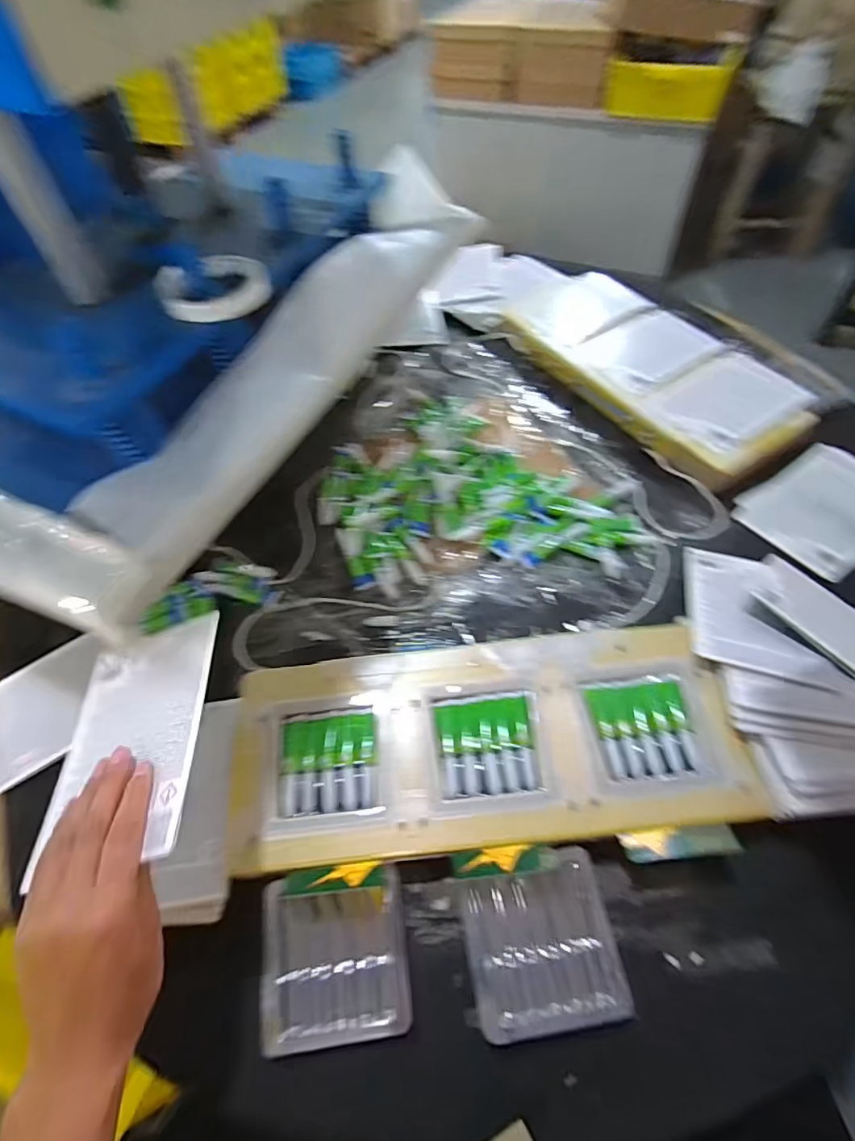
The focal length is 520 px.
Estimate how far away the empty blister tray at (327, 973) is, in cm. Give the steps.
Opposite edges: (336, 868), (336, 1048)
Physical size ≈ 13.3 cm
Apparent size = 1048 - 868 = 180 px
Distance = focal length * physical size / apparent size = 520 * 13.3 / 180 = 38.4 cm
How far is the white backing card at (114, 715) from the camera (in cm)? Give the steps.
Opposite edges: (217, 612), (23, 895)
Physical size ≈ 23.3 cm
Apparent size = sqrt((217 - 23)^2 + (895 - 612)^2) = 343 px
Distance = focal length * physical size / apparent size = 520 * 23.3 / 343 = 35.3 cm
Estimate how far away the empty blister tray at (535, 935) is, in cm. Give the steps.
Opposite edges: (521, 848), (559, 1035)
Physical size ≈ 14.1 cm
Apparent size = sqrt((559 - 521)^2 + (1035 - 848)^2) = 191 px
Distance = focal length * physical size / apparent size = 520 * 14.1 / 191 = 38.4 cm
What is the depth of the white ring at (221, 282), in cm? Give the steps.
Opposite edges: (160, 302), (269, 277)
Physical size ≈ 10.6 cm
Apparent size = sqrt((269 - 160)^2 + (302 - 277)^2) = 112 px
Distance = focal length * physical size / apparent size = 520 * 10.6 / 112 = 49.2 cm
